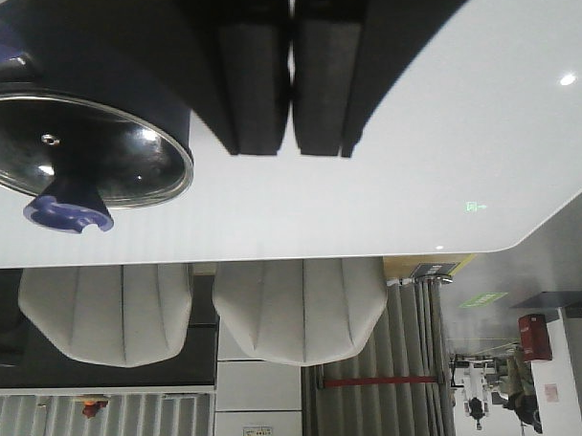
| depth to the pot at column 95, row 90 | 29.7 cm |
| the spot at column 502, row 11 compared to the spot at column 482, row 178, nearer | The spot at column 502, row 11 |
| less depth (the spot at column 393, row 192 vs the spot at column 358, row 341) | The spot at column 393, row 192 |
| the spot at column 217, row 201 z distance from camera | 65.2 cm |
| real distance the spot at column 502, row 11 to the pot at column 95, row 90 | 28.8 cm |
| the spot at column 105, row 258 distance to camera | 89.0 cm |
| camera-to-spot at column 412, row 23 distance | 6.9 cm |
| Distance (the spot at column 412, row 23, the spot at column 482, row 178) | 57.3 cm |
